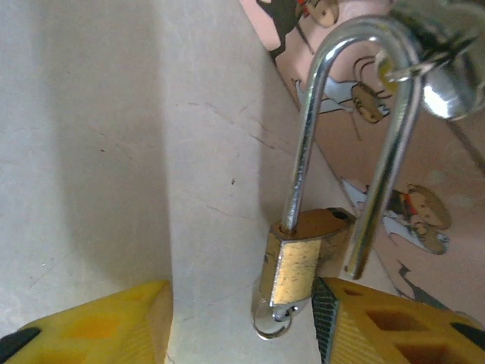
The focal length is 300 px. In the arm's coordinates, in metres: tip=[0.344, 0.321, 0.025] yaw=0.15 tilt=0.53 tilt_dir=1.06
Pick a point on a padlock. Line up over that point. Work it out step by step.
Padlock: at (295, 265)
Where the gripper would land: (234, 285)
Gap right in the image ≈ 0.012 m
Gap up in the image ≈ 0.011 m
Image right, in the arm's axes = (cos(yaw), sin(yaw)) = (cos(0.15), sin(0.15)) = (0.989, 0.149)
Image up, in the arm's axes = (-sin(yaw), cos(yaw)) = (-0.149, 0.989)
Move = gap right · image right + gap up · image up = 0.012 · (0.989, 0.149) + 0.011 · (-0.149, 0.989) = (0.010, 0.013) m
New position = tip + move = (0.344, 0.321) + (0.010, 0.013) = (0.354, 0.334) m
Distance to move = √(0.010² + 0.013²) = 0.016 m
Lined up before moving (within 0.02 m)? 0.016 < 0.02, so yes
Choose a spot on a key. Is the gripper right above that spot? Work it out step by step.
Key: at (271, 322)
Where the gripper would land: (234, 285)
Gap right in the image ≈ 0.014 m
Gap up in the image ≈ -0.016 m
Image right, in the arm's axes = (cos(yaw), sin(yaw)) = (cos(0.15), sin(0.15)) = (0.989, 0.149)
Image up, in the arm's axes = (-sin(yaw), cos(yaw)) = (-0.149, 0.989)
Move = gap right · image right + gap up · image up = 0.014 · (0.989, 0.149) + (-0.016) · (-0.149, 0.989) = (0.016, -0.014) m
New position = tip + move = (0.344, 0.321) + (0.016, -0.014) = (0.360, 0.307) m
Distance to move = √(0.016² + (-0.014)²) = 0.021 m
Lined up (within 0.02 m)? 0.021 ≥ 0.02, so no
